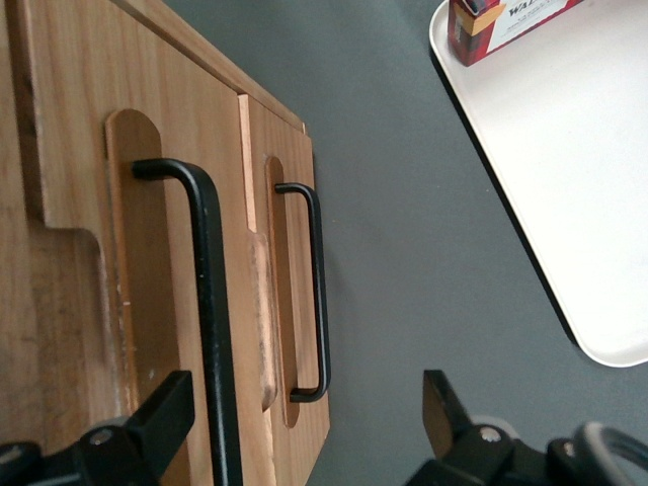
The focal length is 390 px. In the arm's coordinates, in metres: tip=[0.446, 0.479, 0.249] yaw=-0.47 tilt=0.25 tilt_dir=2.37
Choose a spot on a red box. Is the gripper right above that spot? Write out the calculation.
Red box: pixel (482, 25)
Where the gripper would land: (381, 279)
Offset right in the image: about 0.091 m
Offset up in the image: about 0.212 m
Image right, in the arm's axes = (cos(yaw), sin(yaw)) = (cos(-0.47), sin(-0.47)) = (0.892, -0.453)
Image up, in the arm's axes = (-sin(yaw), cos(yaw)) = (0.453, 0.892)
Move = offset right * image right + offset up * image up = 0.091 * (0.892, -0.453) + 0.212 * (0.453, 0.892) = (0.177, 0.148) m
Target = tip + move = (0.446, 0.479) + (0.177, 0.148) = (0.623, 0.627) m
Length of the move = sqrt(0.177^2 + 0.148^2) = 0.231 m
Lined up (within 0.02 m)? 0.231 >= 0.02, so no
